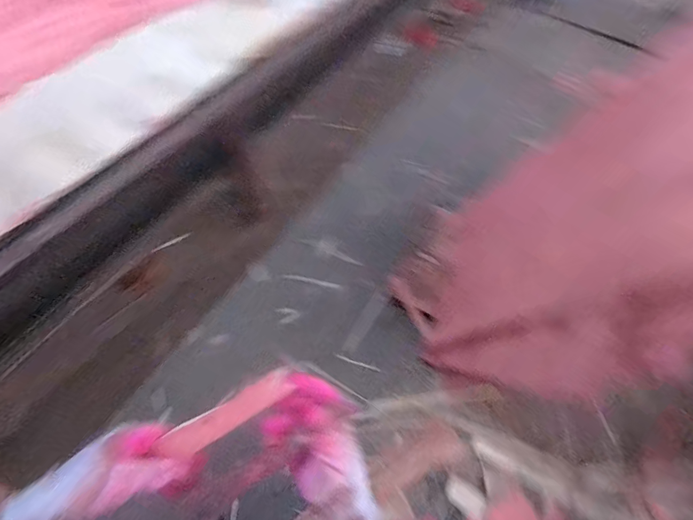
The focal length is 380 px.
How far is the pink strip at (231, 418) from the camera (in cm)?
40.5
